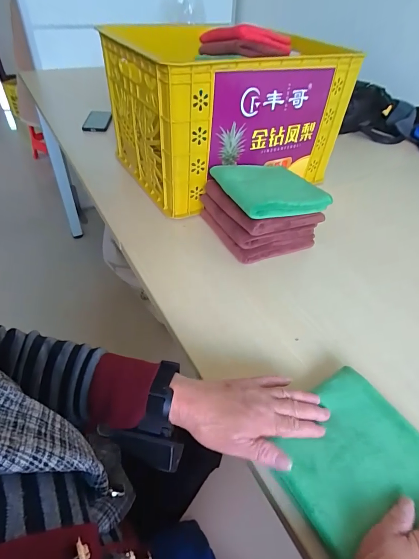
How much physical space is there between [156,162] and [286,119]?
0.299 meters

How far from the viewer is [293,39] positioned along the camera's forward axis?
0.877 m

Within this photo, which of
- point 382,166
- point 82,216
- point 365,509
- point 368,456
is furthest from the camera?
point 82,216

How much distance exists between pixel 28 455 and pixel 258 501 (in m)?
0.980

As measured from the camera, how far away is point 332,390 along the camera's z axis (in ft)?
1.325

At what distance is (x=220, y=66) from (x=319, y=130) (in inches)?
13.04

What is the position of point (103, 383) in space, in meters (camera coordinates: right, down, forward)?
(-0.108, 0.106, 0.335)

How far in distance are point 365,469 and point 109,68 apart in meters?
0.960

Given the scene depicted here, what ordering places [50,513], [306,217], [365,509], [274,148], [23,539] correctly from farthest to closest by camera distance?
[274,148] → [306,217] → [365,509] → [50,513] → [23,539]

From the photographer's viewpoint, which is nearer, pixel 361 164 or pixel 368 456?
pixel 368 456

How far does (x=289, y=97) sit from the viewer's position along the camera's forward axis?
69.1cm

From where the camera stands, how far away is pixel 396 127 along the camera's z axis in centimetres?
129.0

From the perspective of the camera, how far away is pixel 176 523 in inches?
22.02

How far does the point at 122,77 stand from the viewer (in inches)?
29.64

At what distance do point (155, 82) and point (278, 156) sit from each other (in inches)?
12.85

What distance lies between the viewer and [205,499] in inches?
39.39

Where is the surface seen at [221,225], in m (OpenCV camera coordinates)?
(0.024, -0.106, 0.642)

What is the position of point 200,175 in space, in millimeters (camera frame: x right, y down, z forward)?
(-19, -217, 683)

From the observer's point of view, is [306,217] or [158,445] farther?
[306,217]

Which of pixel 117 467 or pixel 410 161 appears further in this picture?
pixel 410 161

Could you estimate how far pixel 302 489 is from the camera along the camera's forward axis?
0.320 m

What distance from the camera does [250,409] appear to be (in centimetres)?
33.7

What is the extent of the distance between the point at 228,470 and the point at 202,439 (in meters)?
0.796
